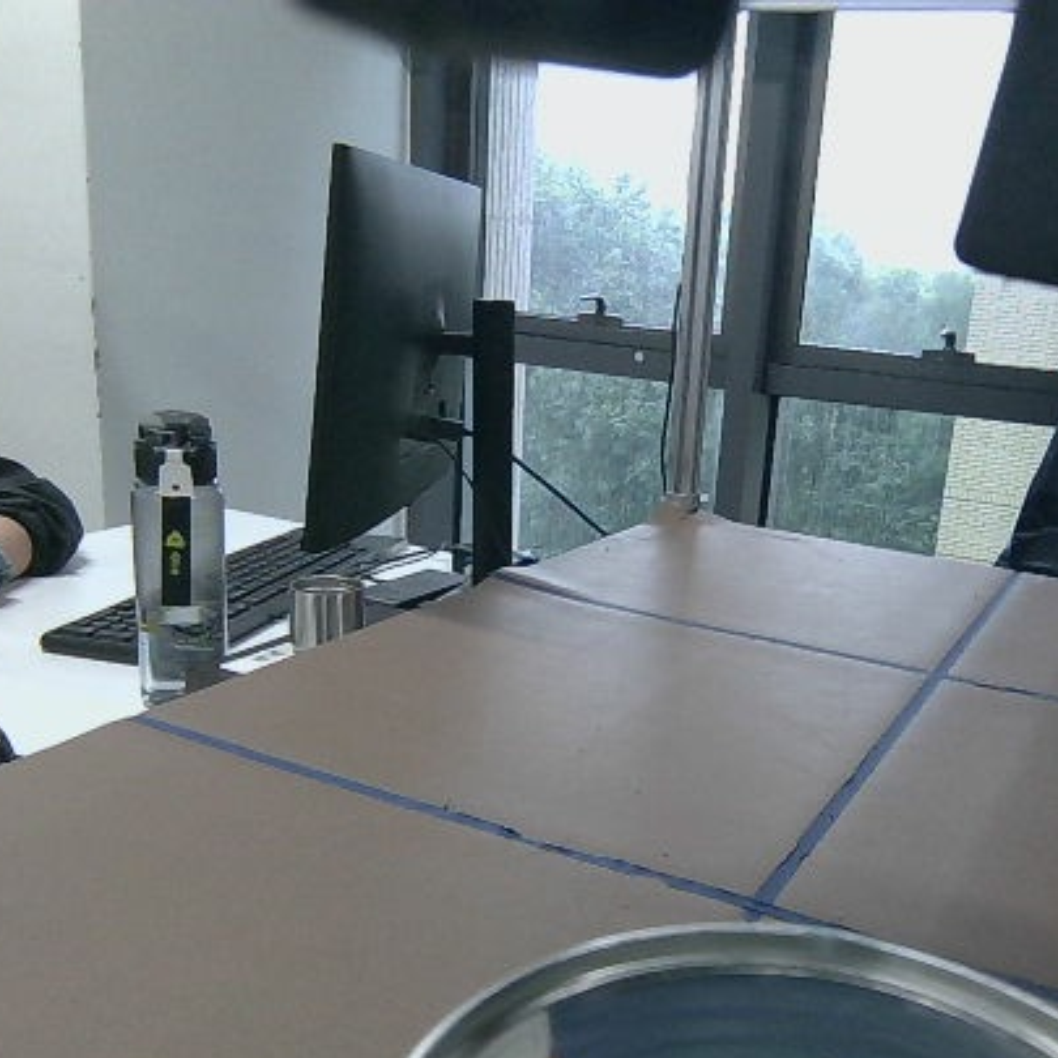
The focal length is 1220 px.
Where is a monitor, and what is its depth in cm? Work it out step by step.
Pixel: (400, 254)
Edge pixels: (383, 521), (409, 166)
Size in pixels = √((409 - 383)² + (521 - 166)²) = 356 px
Actual size ≈ 31.4 cm
Distance = focal length · actual size / size in pixels = 1220 · 31.4 / 356 = 107.6 cm
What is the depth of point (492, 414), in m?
1.22
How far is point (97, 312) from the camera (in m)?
2.19
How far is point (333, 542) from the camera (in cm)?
101.3
